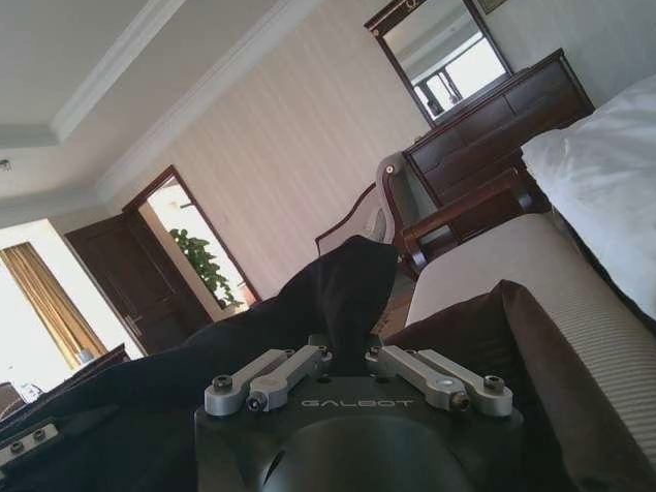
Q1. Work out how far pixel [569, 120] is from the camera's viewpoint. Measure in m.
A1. 2.529 metres

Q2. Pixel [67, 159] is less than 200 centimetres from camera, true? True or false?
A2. false

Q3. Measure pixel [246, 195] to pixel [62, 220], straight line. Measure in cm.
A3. 180.5 centimetres

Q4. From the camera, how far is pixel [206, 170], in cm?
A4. 393.8 centimetres

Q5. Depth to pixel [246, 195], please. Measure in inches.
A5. 152.7 inches

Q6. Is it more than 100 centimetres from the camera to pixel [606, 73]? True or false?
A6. true

